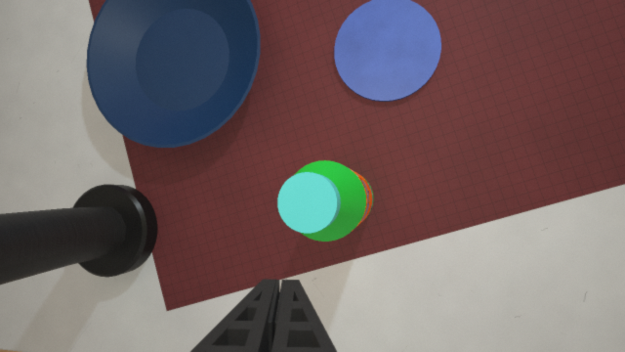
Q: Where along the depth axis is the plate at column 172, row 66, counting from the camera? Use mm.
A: 380 mm.
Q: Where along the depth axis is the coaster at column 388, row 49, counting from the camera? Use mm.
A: 337 mm.
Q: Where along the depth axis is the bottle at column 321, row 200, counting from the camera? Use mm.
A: 186 mm.
